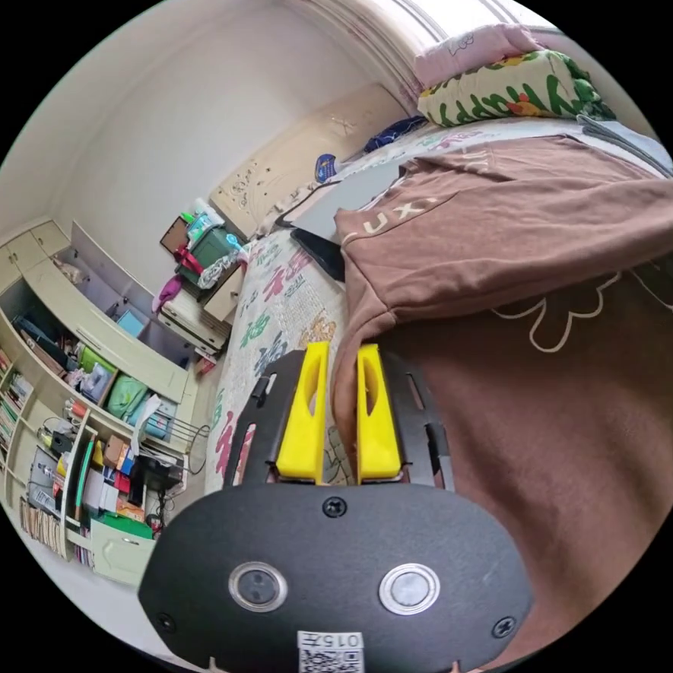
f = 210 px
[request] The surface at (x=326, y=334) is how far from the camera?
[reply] 0.250 meters
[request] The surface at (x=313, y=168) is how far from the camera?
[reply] 1.458 meters
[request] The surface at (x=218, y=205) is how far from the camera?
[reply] 1.479 meters
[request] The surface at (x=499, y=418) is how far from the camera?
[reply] 0.092 meters
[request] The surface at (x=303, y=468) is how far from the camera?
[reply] 0.060 meters
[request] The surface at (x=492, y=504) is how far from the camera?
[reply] 0.072 meters
